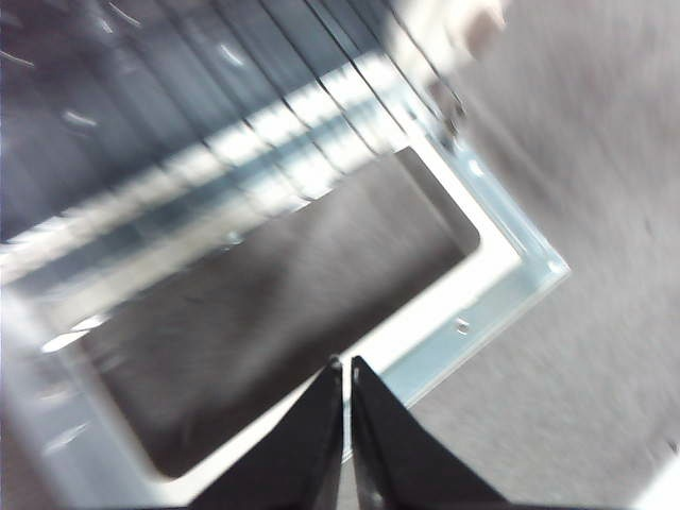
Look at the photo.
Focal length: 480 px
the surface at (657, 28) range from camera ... 463 millimetres
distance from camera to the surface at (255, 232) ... 309 millimetres
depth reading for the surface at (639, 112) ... 422 millimetres
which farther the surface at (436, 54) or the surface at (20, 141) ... The surface at (436, 54)
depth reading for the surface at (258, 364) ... 285 millimetres
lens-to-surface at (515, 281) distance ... 293 millimetres
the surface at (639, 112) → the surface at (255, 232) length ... 350 millimetres
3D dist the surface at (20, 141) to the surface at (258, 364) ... 182 millimetres
